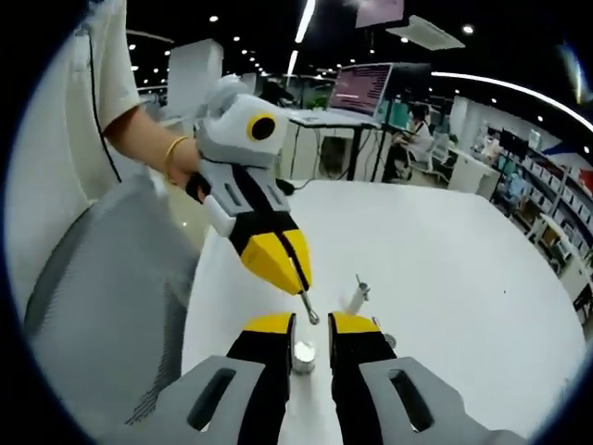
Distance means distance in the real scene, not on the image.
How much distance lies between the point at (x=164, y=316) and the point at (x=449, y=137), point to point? 456.4 centimeters
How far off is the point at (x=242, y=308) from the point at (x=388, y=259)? 25.4 centimeters
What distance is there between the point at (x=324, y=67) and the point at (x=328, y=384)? 586.8 centimeters
